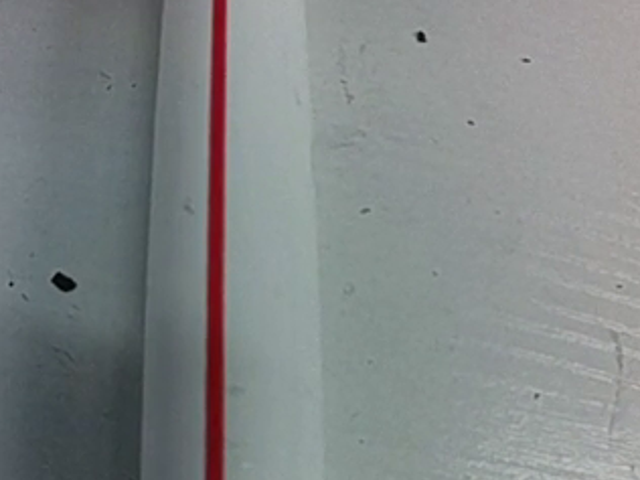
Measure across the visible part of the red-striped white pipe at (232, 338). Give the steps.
Physical size ≈ 2.5 cm
Edges: (146, 338), (318, 338)
Size in the image = 318 − 146 = 172 px
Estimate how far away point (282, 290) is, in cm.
9.9
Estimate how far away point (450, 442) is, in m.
0.10
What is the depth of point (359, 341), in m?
0.11
